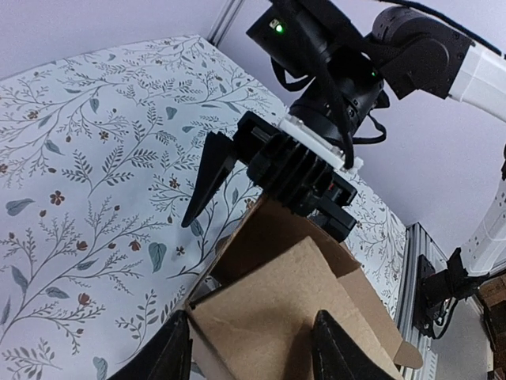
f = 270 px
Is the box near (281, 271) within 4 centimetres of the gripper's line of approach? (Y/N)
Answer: Y
